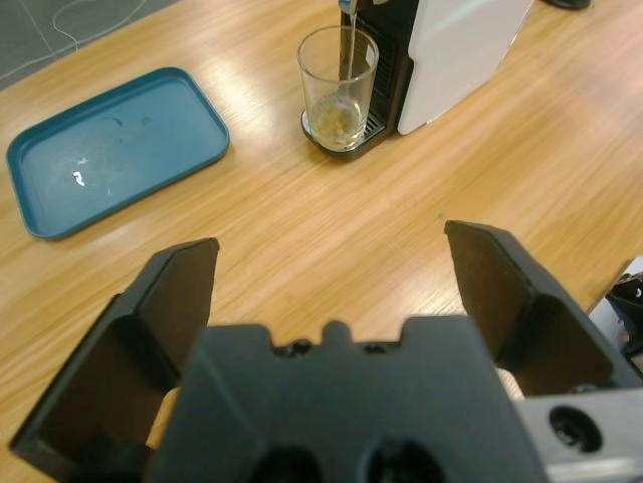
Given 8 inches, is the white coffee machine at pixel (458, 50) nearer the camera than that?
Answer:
Nope
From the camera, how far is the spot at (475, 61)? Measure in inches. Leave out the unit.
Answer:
13.3
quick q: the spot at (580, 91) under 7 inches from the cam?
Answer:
Nope
